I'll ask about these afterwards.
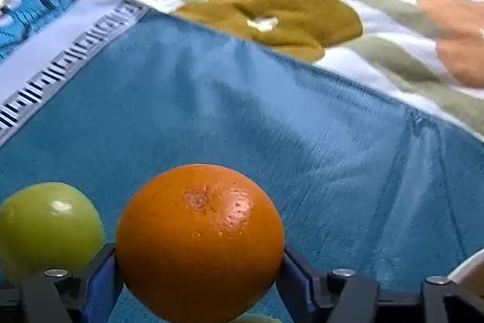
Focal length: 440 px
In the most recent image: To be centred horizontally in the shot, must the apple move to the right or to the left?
right
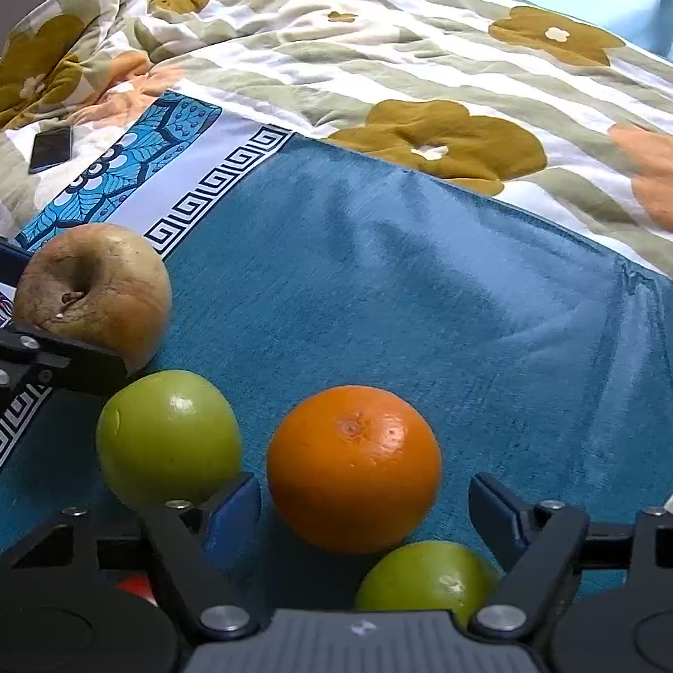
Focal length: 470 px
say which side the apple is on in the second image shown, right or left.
left
